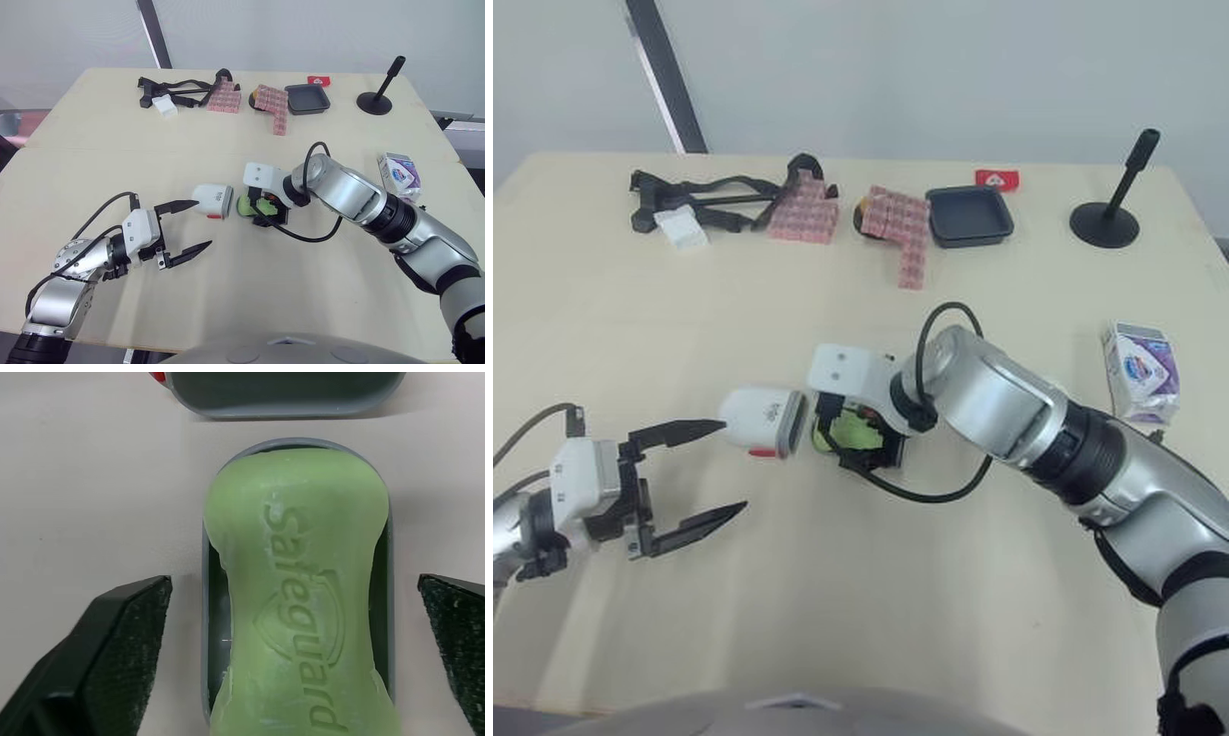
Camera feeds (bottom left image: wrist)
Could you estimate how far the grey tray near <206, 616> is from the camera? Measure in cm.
about 11.0 centimeters
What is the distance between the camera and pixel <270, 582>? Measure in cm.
about 8.9 centimeters
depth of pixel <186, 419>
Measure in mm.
about 126 millimeters
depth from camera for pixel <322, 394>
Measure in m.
about 0.111 meters
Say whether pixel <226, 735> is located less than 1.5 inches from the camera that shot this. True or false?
false
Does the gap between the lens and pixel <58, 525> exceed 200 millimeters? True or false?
false
